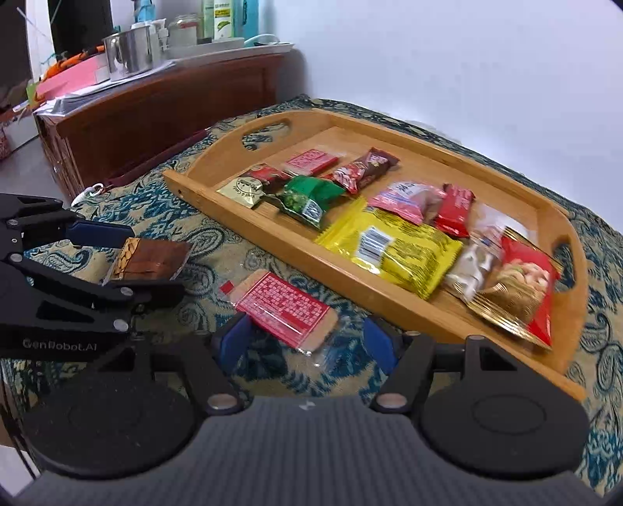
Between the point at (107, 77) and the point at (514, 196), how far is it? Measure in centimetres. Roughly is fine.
Approx. 68 centimetres.
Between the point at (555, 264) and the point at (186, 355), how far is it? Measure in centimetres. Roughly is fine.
Approx. 25 centimetres.
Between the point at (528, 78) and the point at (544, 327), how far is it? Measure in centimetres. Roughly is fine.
Approx. 46 centimetres.
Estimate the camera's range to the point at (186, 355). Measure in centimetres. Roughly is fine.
Approx. 8 centimetres.
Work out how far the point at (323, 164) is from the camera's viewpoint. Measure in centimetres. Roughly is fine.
Approx. 29 centimetres.
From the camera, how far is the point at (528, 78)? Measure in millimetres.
Approx. 328 millimetres.
